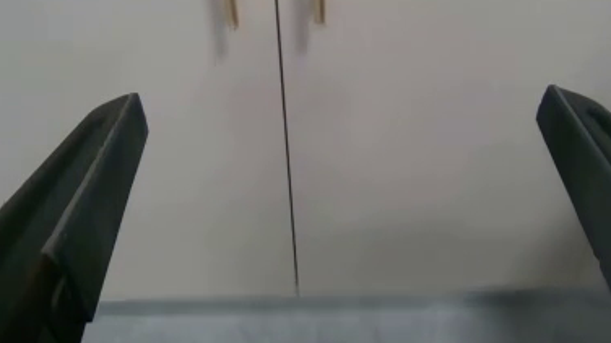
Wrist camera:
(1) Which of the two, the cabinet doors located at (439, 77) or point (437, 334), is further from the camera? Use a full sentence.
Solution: Between the cabinet doors located at (439, 77) and point (437, 334), the greater distance from the camera belongs to point (437, 334).
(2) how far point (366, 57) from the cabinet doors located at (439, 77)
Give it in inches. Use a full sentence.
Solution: As the crow flies, point (366, 57) to the cabinet doors located at (439, 77) is 3.2 inches.
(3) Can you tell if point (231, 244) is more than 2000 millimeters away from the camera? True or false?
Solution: false
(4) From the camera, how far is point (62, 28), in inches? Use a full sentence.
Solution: From where the picture was taken, point (62, 28) is about 19.7 inches away.
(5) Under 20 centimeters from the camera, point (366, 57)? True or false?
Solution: false
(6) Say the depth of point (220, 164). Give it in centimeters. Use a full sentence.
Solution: From the lens, point (220, 164) is about 62.4 centimeters away.
